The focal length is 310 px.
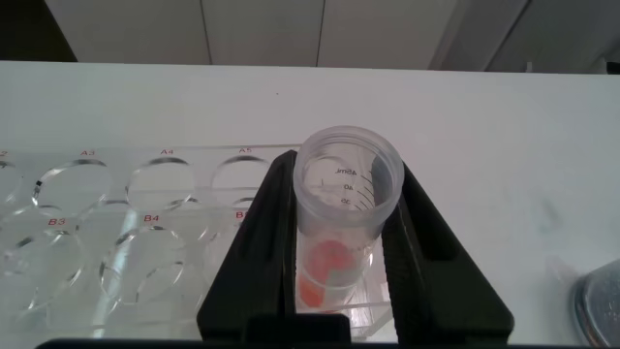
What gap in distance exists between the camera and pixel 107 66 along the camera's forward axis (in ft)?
0.949

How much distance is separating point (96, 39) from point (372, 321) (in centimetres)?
101.6

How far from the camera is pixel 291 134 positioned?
10.04 inches

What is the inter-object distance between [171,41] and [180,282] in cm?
102.4

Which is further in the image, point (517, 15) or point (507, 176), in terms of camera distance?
point (517, 15)

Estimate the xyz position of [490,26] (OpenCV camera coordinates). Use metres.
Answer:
(0.600, -0.474, 1.001)

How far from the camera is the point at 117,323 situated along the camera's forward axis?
16.3cm

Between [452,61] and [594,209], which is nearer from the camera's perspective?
[594,209]

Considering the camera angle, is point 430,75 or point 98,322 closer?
point 98,322

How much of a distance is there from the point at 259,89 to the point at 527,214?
0.235m

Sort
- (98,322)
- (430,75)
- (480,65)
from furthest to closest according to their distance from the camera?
(480,65)
(430,75)
(98,322)

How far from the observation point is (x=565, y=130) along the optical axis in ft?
0.926

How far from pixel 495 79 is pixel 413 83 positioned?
92 mm

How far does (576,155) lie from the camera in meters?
0.265

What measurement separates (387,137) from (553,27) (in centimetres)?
149.5

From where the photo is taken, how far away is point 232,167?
0.230 m

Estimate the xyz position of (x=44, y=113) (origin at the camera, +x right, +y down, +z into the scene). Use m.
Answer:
(-0.210, -0.048, 0.250)

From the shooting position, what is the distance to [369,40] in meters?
1.006

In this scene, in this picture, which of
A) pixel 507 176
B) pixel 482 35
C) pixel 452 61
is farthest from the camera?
pixel 482 35

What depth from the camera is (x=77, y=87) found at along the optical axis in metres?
0.270

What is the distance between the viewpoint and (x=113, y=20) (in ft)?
2.800

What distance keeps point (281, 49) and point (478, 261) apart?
42.98 inches

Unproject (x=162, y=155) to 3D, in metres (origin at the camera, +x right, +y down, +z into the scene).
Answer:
(-0.106, -0.014, 0.233)
